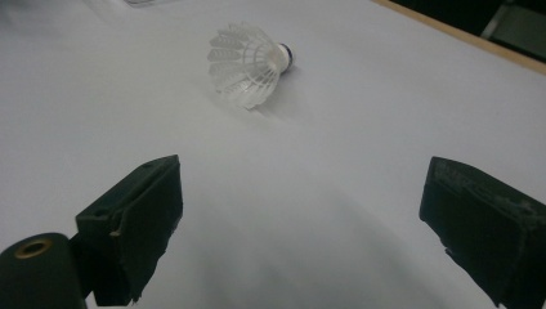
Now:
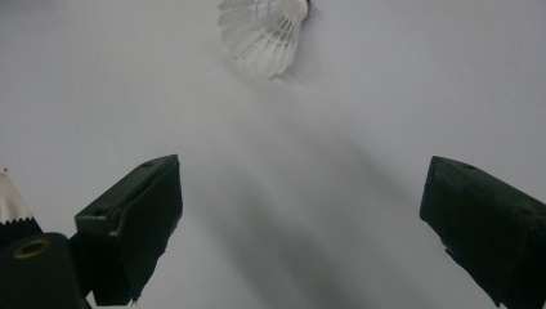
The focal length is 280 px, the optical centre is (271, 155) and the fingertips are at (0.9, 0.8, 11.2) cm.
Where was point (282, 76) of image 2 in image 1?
[262, 110]
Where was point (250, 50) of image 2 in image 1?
[234, 88]
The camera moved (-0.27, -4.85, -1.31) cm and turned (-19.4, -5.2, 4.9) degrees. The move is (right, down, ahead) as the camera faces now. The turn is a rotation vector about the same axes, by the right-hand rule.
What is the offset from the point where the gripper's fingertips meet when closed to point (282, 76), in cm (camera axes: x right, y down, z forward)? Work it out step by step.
Match in image 1: (262, 110)
Lens distortion: small
With the camera's turn undone = (262, 110) rotated by (19.4, 5.2, -4.9) degrees = (279, 3)
Disparity in y = 3 - 76 = -73 px
Pixels from centre = 3 - 155 = -152 px
Depth = (focal length × move down - pixels from centre × move ahead) / disparity = (280 × (-4.85) - (-152) × (-1.31)) / (-73) = (-1358 - 199.12) / (-73) = -1557.12 / (-73) = 21.3 cm
Right of the camera = (x - centre x) × depth / focal length = (282 - 271) × 21.3 / 280 = 0.8 cm
Down from the camera = (y - centre y) × depth / focal length = (76 - 155) × 21.3 / 280 = -6.0 cm
Offset = (right, down, depth) - fingertips = (0.8, -6.0, 21.3) - (0.9, 0.8, 11.2) = (-0.1, -6.8, 10.1) cm
Between the fingers? no
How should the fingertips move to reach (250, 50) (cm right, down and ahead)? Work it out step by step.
Match in image 1: (234, 88)
Lens distortion: small
With the camera's turn undone = (234, 88) rotated by (19.4, 5.2, -4.9) degrees = (245, -21)
Disparity in y = -21 - 50 = -71 px
Pixels from centre = -21 - 155 = -176 px
Depth = (focal length × move down - pixels from centre × move ahead) / disparity = (280 × (-4.85) - (-176) × (-1.31)) / (-71) = (-1358 - 230.56) / (-71) = -1588.56 / (-71) = 22.4 cm
Right of the camera = (x - centre x) × depth / focal length = (250 - 271) × 22.4 / 280 = -1.7 cm
Down from the camera = (y - centre y) × depth / focal length = (50 - 155) × 22.4 / 280 = -8.4 cm
Offset = (right, down, depth) - fingertips = (-1.7, -8.4, 22.4) - (0.9, 0.8, 11.2) = (-2.6, -9.2, 11.2) cm
Between the fingers? no
